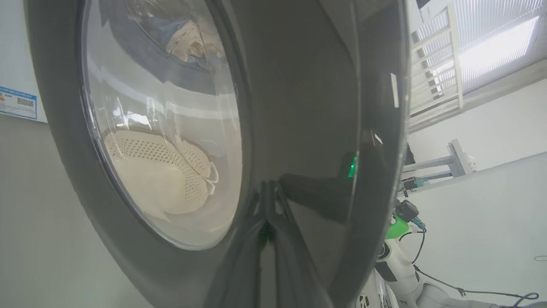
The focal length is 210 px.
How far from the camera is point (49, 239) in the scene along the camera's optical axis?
0.451 meters

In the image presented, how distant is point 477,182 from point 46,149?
1.922 meters

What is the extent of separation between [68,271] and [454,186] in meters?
1.781

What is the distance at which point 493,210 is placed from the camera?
1113 mm

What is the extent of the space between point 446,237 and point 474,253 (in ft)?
0.488

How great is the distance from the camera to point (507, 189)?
43.23 inches

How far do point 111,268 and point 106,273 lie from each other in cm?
1.5

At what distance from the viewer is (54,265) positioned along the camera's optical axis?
17.21 inches

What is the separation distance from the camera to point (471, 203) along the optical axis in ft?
3.875

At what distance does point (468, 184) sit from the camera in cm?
121.6

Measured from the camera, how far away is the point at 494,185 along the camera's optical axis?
3.730 ft

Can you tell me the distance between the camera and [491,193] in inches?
44.80

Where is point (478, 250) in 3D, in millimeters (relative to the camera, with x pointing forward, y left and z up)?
(1106, -1136, -477)

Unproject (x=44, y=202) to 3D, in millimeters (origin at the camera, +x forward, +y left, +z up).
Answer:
(471, 556, -92)

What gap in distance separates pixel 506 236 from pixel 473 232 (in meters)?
0.145

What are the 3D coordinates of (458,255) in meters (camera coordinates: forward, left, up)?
(1.153, -1.058, -0.524)

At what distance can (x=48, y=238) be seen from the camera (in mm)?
449

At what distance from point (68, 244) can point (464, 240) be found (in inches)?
68.83
